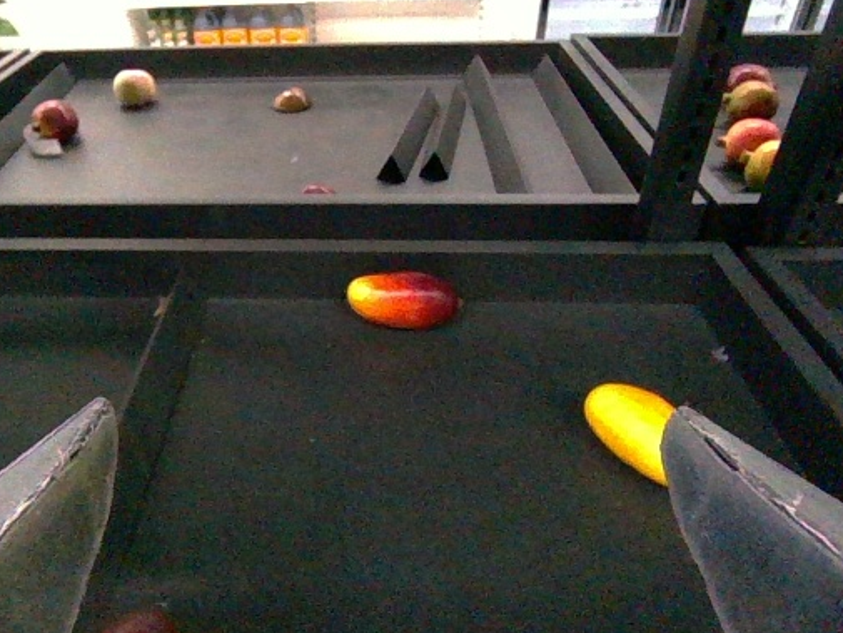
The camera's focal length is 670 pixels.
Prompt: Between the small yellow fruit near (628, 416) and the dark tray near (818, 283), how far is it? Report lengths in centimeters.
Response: 35.7 cm

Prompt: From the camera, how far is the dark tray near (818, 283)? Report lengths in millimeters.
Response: 749 mm

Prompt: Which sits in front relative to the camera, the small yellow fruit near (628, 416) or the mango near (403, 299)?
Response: The small yellow fruit

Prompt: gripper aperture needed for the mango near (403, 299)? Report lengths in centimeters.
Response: 6.5 cm

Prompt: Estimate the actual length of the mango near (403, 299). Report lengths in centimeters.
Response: 13.0 cm

